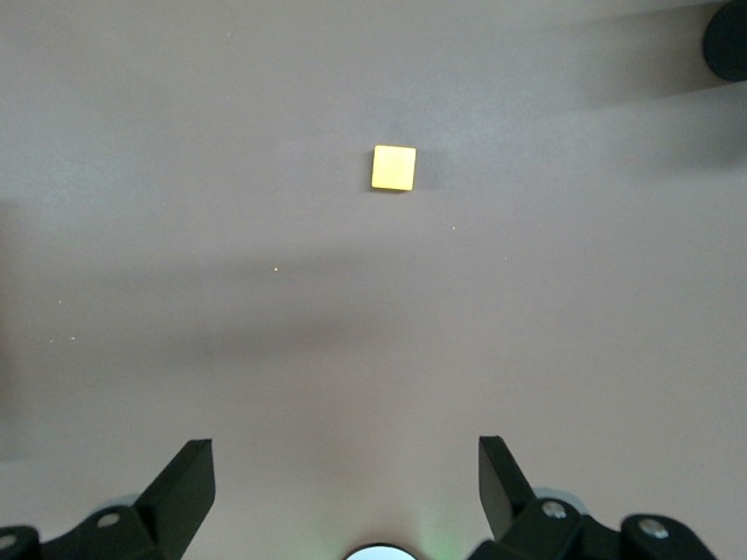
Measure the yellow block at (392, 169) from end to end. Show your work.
Real span ≈ 5.1 cm
Opposite edges: (391, 189), (395, 146)
Span in pixels = √((395 − 391)² + (189 − 146)²) = 43 px
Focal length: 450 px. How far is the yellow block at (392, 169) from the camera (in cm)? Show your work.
Distance from the camera = focal length × real span ÷ span in pixels = 450 × 5.1 ÷ 43 = 53.4 cm
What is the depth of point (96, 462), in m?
0.686
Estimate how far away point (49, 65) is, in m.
0.569
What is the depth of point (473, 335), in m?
0.628
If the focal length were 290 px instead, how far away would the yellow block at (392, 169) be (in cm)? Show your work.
Distance from the camera = focal length × real span ÷ span in pixels = 290 × 5.1 ÷ 43 = 34.4 cm
